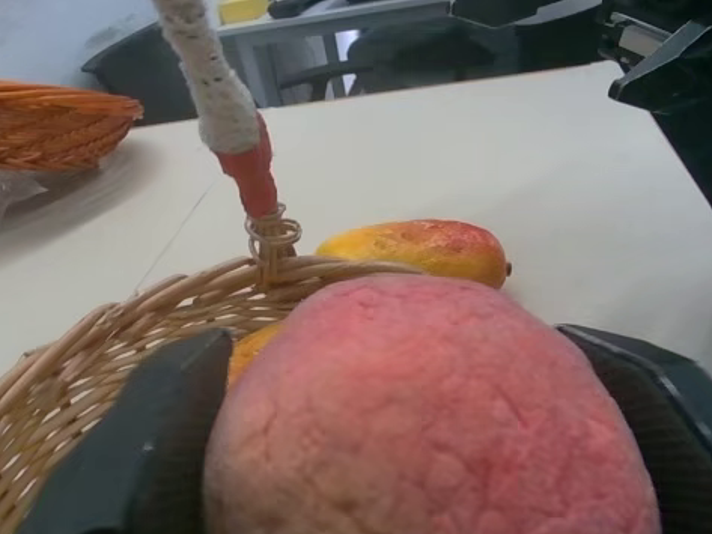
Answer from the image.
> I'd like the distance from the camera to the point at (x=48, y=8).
approx. 86.4cm
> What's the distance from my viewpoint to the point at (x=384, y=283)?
approx. 8.7cm
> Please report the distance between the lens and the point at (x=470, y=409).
approx. 6.4cm
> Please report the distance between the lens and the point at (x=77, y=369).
approx. 20.3cm
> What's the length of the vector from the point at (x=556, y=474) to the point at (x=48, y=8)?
approx. 101.6cm
